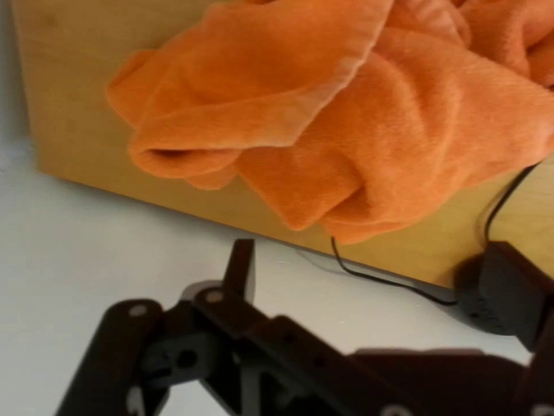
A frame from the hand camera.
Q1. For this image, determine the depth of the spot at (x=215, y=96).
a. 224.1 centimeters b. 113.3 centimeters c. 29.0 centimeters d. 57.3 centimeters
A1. c

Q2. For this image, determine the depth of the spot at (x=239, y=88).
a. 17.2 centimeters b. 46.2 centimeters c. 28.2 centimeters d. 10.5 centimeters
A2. c

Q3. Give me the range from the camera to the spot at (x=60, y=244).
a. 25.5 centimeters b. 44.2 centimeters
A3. b

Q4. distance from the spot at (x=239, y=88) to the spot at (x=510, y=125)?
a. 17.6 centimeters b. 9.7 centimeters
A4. a

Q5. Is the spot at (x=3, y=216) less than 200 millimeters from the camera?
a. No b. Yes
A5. a

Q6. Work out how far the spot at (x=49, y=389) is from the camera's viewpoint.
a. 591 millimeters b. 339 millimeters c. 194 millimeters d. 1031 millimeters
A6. b

